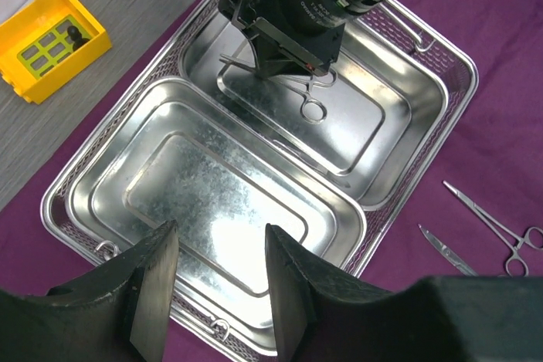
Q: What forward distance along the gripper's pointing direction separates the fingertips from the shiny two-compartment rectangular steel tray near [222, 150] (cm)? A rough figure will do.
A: 17 centimeters ahead.
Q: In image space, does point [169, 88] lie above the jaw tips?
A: Yes.
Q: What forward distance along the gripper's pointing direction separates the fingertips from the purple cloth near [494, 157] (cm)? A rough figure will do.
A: 19 centimeters ahead.
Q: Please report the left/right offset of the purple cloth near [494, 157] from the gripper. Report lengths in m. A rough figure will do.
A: 0.31 meters to the right, roughly.
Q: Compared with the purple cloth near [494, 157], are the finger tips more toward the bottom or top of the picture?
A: The finger tips are nearer the bottom of the picture than the purple cloth near [494, 157].
